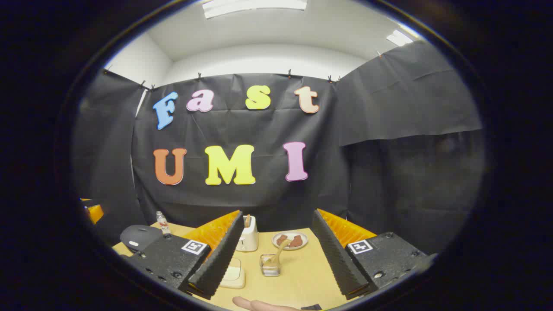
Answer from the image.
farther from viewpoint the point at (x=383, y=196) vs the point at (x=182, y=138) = The point at (x=182, y=138).
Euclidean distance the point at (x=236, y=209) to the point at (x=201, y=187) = 0.316 meters.
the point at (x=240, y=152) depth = 0.965 meters.
